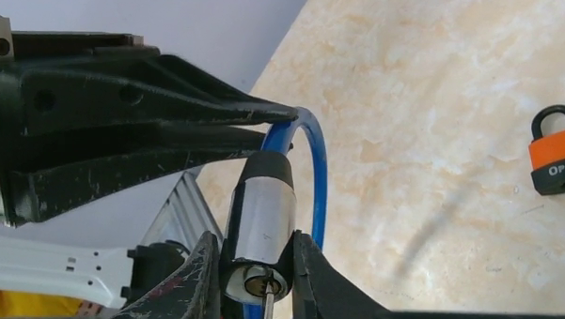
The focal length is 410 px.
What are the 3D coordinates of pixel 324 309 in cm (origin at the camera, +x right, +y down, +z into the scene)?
(0.8, 2.9, 7.7)

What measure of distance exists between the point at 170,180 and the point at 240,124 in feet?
2.179

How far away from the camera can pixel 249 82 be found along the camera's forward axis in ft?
2.538

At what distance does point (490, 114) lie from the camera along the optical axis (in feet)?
1.243

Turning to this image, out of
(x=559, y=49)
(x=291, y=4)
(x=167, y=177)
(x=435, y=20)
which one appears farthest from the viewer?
(x=167, y=177)

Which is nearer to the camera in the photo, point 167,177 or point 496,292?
point 496,292

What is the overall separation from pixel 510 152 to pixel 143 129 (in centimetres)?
30.7

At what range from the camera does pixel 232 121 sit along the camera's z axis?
18.4 cm

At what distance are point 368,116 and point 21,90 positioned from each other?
0.409 m

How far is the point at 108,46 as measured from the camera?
0.639 ft

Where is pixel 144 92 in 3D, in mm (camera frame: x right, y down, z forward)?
(-56, -27, 164)

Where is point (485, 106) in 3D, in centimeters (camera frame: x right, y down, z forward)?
(19.0, -4.9, 38.5)

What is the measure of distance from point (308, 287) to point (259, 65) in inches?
27.87

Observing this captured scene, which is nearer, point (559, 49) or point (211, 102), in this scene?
point (211, 102)

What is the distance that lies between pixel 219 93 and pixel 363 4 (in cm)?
44.3

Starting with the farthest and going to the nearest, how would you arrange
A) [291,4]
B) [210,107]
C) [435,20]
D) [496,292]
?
[291,4] → [435,20] → [496,292] → [210,107]

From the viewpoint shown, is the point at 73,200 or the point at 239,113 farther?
the point at 239,113

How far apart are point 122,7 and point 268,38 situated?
25.0cm

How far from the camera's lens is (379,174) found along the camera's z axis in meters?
0.449

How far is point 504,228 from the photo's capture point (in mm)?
331

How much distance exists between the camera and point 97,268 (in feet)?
1.485

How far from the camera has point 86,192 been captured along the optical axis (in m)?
0.161

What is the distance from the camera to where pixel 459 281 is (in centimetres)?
34.1
